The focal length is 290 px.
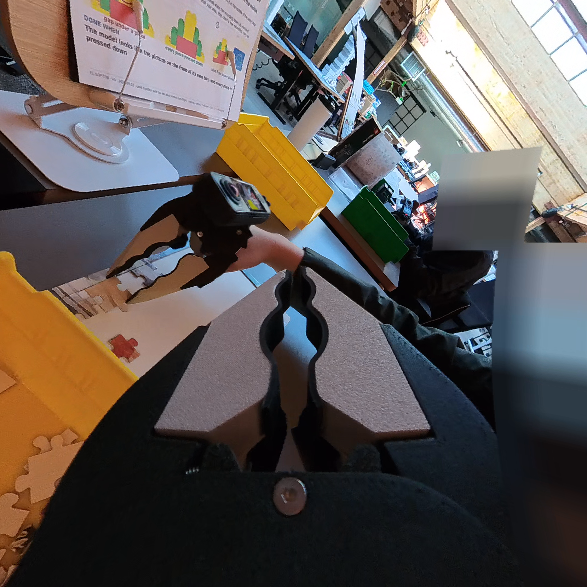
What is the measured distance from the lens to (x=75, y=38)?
0.831 feet

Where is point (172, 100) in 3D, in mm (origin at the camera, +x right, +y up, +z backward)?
(-152, 245, -369)

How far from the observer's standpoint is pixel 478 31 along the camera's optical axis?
14.982 feet

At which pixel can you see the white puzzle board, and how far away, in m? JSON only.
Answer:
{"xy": [179, 321], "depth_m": 0.371}

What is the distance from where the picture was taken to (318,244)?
2.711 feet

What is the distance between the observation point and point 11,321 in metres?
0.21

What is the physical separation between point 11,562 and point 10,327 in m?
0.15

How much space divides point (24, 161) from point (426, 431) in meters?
0.50

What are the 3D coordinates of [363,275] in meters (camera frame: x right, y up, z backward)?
(0.233, 0.058, -0.933)

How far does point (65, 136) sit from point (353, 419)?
1.773 feet

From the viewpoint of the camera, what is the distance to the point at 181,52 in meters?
0.35

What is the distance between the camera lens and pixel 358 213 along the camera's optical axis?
1066 millimetres

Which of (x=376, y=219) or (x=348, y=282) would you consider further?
(x=376, y=219)

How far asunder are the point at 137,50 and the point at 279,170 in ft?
1.29

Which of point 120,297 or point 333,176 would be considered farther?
point 333,176

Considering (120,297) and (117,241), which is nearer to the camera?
(120,297)

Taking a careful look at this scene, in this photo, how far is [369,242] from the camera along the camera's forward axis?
1.10 meters

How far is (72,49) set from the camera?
0.26m
